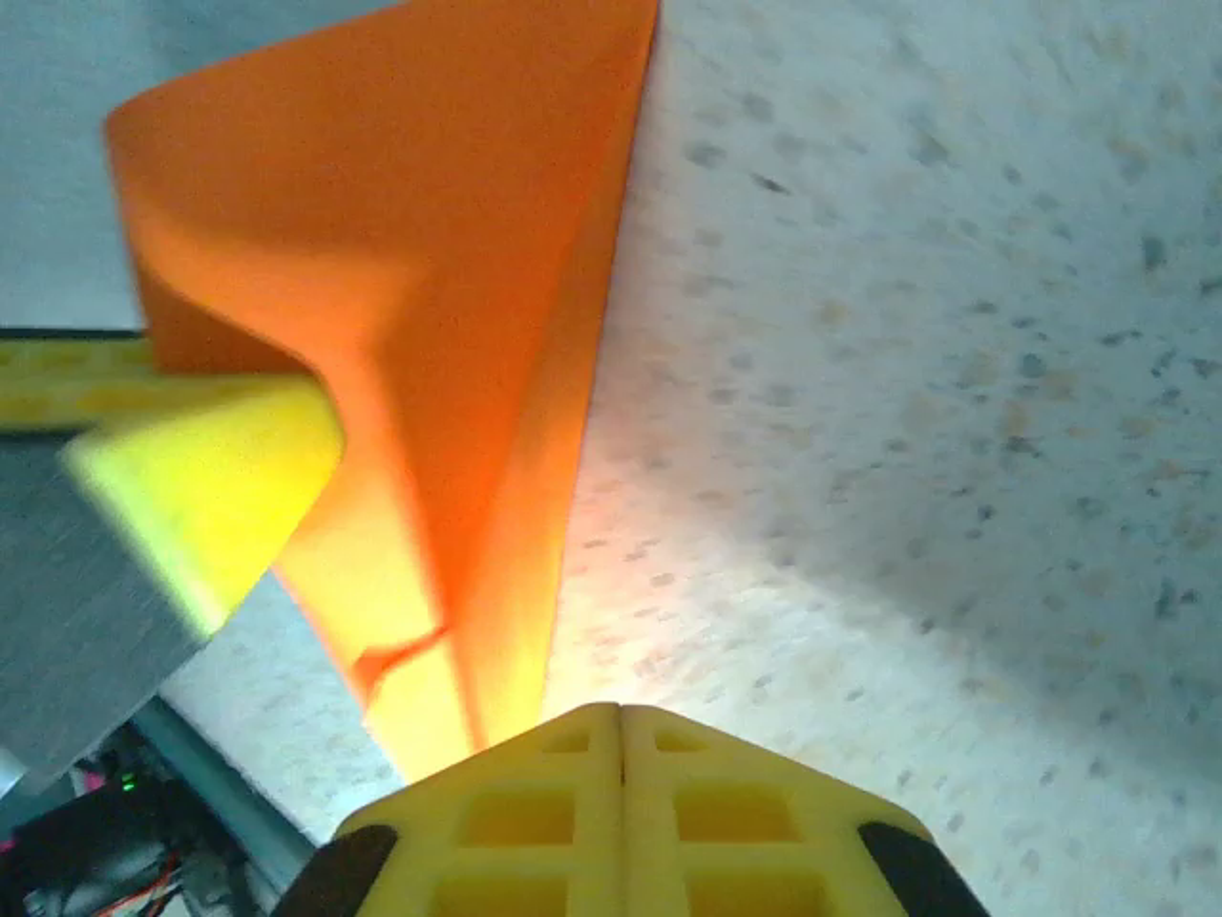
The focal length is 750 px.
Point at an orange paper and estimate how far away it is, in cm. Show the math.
Location: (371, 201)
Edges: (149, 325), (586, 398)
Size in the image = √((586 - 149)² + (398 - 325)²) = 443 px
Actual size ≈ 7.2 cm
Distance = focal length × actual size / size in the image = 750 × 7.2 / 443 = 12.2 cm
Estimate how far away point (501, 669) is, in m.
0.150
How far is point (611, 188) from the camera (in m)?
0.115
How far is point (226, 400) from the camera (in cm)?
10.9
